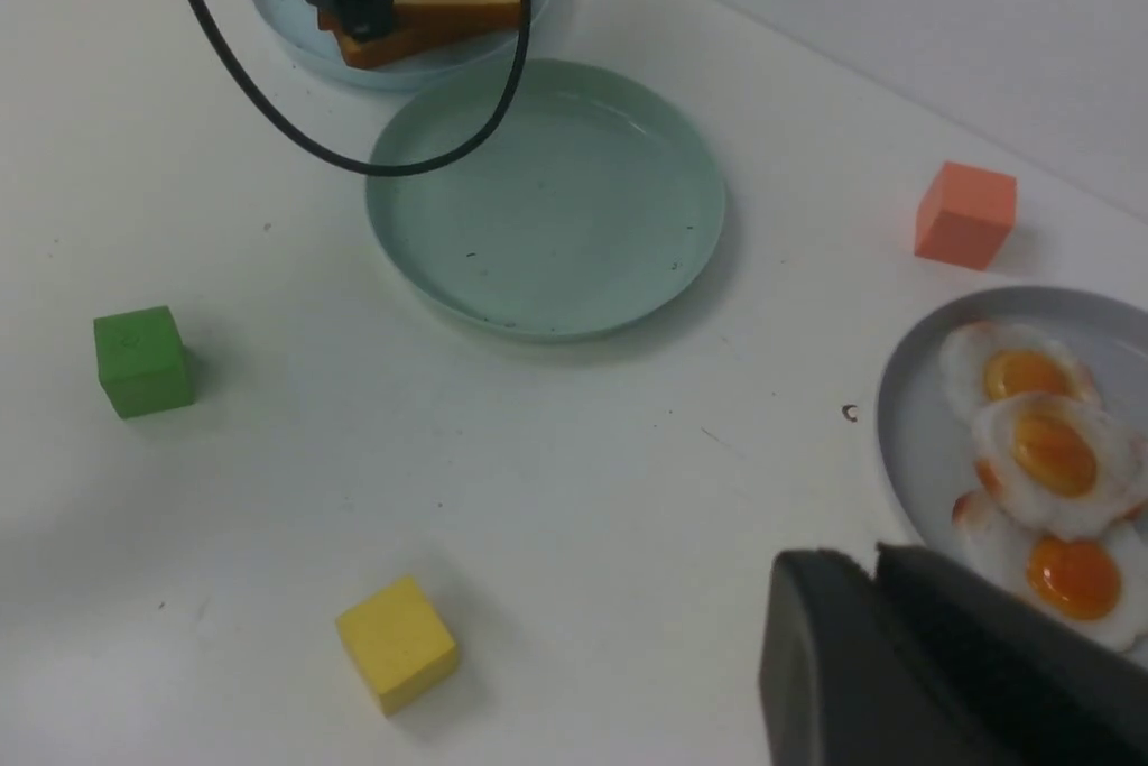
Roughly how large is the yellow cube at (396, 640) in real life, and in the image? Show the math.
Physical span ~ 4.3 cm
Edge pixels: (370, 597), (426, 690)
Span in the image = sqrt((426 - 370)**2 + (690 - 597)**2) = 109 px
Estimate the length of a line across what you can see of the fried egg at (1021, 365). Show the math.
Physical span ~ 6.6 cm
Edge pixels: (942, 375), (1077, 359)
Span in the image = sqrt((1077 - 942)**2 + (375 - 359)**2) = 136 px
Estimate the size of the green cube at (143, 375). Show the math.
Physical span ~ 4.8 cm
Edge pixels: (132, 311), (151, 413)
Span in the image = sqrt((151 - 132)**2 + (413 - 311)**2) = 104 px
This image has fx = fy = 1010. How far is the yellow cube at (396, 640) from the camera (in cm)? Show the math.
Depth = focal length * physical span / span in the image = 1010 * 4.3 / 109 = 39.8 cm
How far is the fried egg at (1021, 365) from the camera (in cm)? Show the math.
Depth = focal length * physical span / span in the image = 1010 * 6.6 / 136 = 49.0 cm
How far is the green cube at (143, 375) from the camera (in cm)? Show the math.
Depth = focal length * physical span / span in the image = 1010 * 4.8 / 104 = 46.6 cm
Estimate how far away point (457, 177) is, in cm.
55.5
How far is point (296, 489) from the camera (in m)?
0.461
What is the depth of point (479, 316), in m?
0.507
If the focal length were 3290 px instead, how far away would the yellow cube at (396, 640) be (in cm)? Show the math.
Depth = focal length * physical span / span in the image = 3290 * 4.3 / 109 = 129.8 cm
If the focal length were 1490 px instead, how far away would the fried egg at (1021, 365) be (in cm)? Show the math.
Depth = focal length * physical span / span in the image = 1490 * 6.6 / 136 = 72.3 cm
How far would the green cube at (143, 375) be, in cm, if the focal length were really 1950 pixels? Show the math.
Depth = focal length * physical span / span in the image = 1950 * 4.8 / 104 = 90.0 cm
